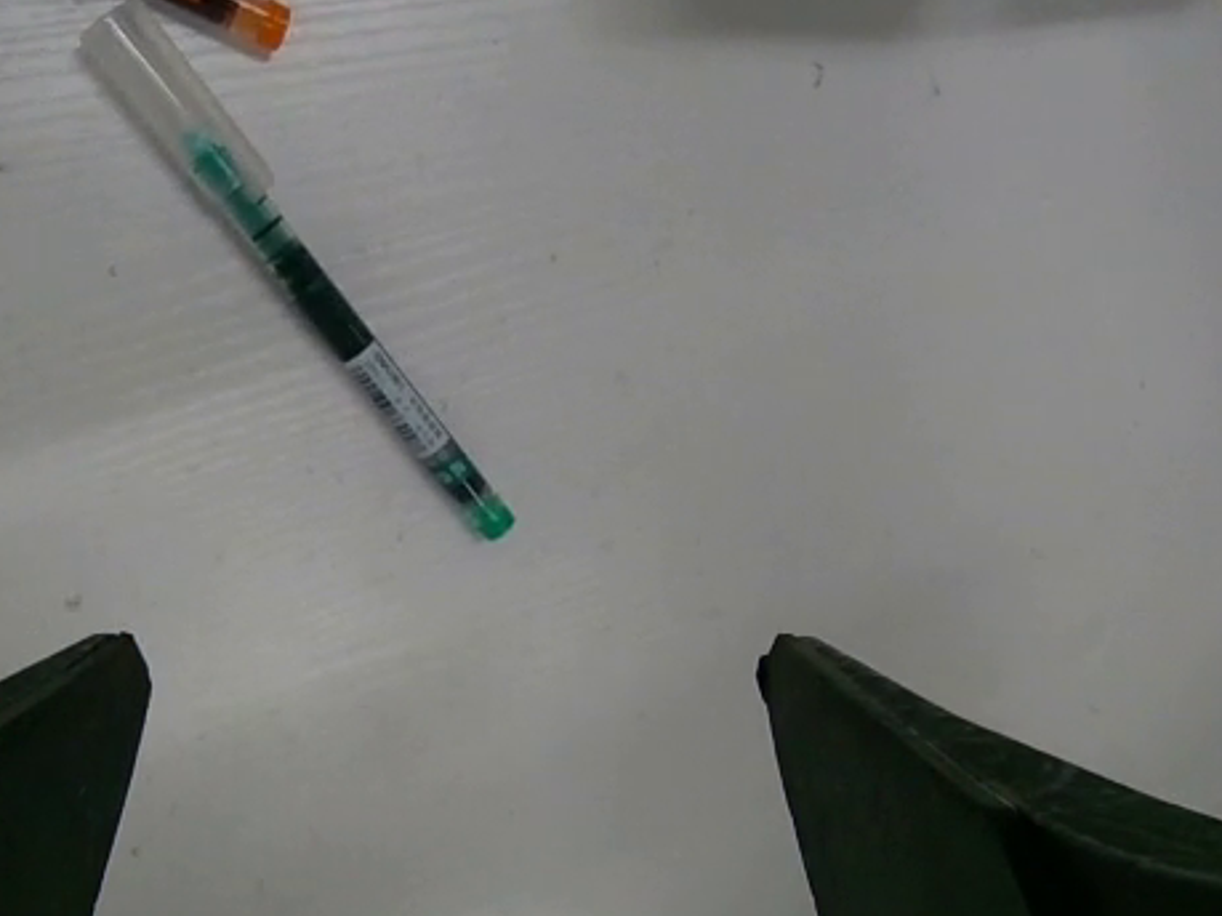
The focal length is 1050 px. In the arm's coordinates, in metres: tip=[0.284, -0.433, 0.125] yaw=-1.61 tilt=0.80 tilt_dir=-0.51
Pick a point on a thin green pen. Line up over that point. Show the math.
Thin green pen: pixel (129, 49)
Spot straight below the gripper: (277, 534)
Gap right in the picture ~ -0.027 m
Gap up in the picture ~ 0.103 m
Picture right, in the arm's axes = (cos(yaw), sin(yaw)) = (cos(-1.61), sin(-1.61)) = (-0.039, -0.999)
Picture up, in the arm's axes = (-sin(yaw), cos(yaw)) = (0.999, -0.039)
Move = gap right * picture right + gap up * picture up = -0.027 * (-0.039, -0.999) + 0.103 * (0.999, -0.039) = (0.104, 0.023) m
Goal = tip + move = (0.284, -0.433) + (0.104, 0.023) = (0.388, -0.410) m
Length of the move = sqrt(0.104**2 + 0.023**2) = 0.107 m
Already lined up (within 0.02 m)? 0.107 >= 0.02, so no
